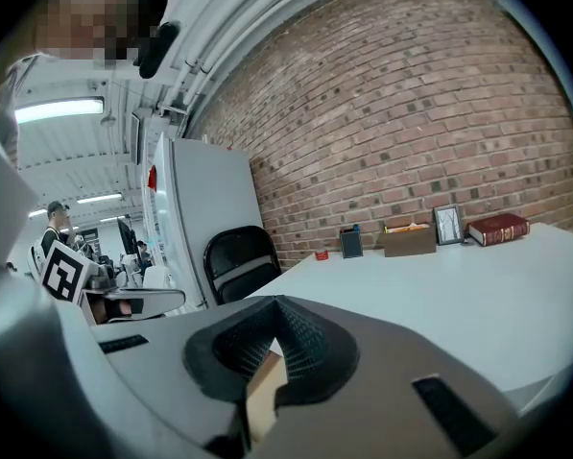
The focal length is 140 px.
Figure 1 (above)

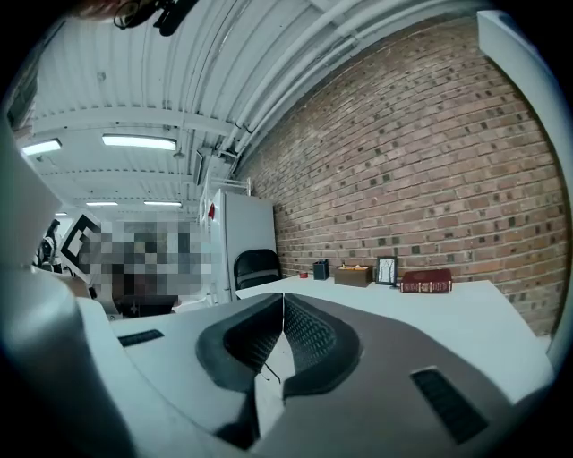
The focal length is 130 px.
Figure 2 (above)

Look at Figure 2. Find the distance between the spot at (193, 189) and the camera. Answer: 3548 millimetres
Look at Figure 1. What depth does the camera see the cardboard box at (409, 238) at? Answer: 459 millimetres
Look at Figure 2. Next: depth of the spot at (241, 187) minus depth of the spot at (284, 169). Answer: 591 millimetres
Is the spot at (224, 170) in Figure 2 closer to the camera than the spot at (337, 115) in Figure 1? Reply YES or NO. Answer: NO
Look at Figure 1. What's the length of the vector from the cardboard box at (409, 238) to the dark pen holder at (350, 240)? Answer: 237 millimetres
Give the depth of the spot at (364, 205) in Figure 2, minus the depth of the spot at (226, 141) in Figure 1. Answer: -397 millimetres
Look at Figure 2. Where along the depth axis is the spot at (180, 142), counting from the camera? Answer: 1676 millimetres
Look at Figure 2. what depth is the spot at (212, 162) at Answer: 2267 millimetres
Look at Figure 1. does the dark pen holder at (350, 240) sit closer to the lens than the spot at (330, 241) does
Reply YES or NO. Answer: YES
